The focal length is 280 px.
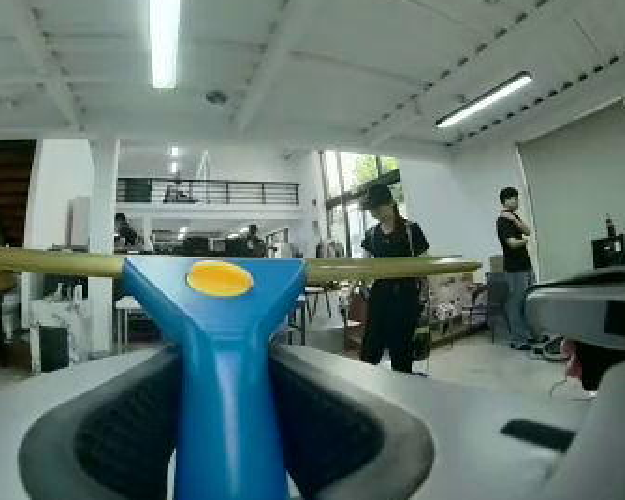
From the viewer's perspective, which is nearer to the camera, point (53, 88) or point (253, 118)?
point (53, 88)

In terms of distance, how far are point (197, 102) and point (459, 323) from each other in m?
4.894

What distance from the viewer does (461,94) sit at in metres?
3.359

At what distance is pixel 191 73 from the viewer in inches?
90.23

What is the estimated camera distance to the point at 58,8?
104.7 centimetres

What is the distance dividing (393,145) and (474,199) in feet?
5.823

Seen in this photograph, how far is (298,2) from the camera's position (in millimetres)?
1580

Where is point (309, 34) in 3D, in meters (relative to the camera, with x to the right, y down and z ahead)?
(0.085, -1.842, 2.097)

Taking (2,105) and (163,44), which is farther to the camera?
(2,105)

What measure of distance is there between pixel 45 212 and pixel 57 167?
2.419 feet

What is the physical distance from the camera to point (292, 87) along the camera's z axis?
2.893 metres

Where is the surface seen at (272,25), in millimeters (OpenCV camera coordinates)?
(-219, -1830, 1905)

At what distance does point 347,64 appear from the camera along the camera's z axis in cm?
260.9

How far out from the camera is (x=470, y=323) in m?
4.284

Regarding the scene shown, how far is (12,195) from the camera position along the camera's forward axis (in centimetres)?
277.0

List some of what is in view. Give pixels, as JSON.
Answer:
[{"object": "handle", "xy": [223, 354]}]

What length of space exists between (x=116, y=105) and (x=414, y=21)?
3.268 m

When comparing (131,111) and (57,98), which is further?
(131,111)
